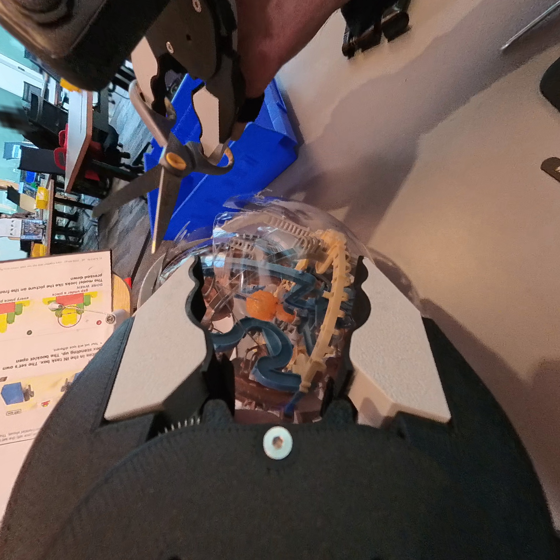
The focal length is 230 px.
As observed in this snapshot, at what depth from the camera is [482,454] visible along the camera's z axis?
51mm

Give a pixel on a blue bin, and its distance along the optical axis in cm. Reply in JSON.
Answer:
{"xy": [242, 169], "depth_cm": 33.6}

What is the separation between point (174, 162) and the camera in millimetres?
198

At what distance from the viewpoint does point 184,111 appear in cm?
43.3

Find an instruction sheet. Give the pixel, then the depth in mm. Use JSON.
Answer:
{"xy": [51, 321], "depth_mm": 320}

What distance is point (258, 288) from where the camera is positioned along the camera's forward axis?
0.476 feet

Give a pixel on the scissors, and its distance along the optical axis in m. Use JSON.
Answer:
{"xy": [169, 181], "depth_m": 0.197}

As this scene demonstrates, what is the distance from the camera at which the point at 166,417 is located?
61mm

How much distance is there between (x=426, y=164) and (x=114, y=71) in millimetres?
264

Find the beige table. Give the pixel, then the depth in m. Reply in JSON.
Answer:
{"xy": [454, 212], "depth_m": 0.222}

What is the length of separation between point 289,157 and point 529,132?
0.252m

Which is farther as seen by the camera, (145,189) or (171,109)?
(171,109)

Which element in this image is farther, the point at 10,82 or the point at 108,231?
the point at 10,82

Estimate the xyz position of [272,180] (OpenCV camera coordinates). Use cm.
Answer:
(-1.2, -16.1, 38.2)

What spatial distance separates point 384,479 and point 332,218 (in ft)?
0.494

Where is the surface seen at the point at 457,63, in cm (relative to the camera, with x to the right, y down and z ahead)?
(17.3, -21.2, 23.0)

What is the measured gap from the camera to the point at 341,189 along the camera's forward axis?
301 mm

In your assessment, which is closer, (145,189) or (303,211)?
(303,211)

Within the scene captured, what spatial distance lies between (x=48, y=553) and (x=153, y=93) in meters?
0.277

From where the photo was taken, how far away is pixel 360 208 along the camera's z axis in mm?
283

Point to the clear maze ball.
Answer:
(281, 306)

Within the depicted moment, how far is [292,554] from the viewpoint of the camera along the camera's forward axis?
3.6 centimetres
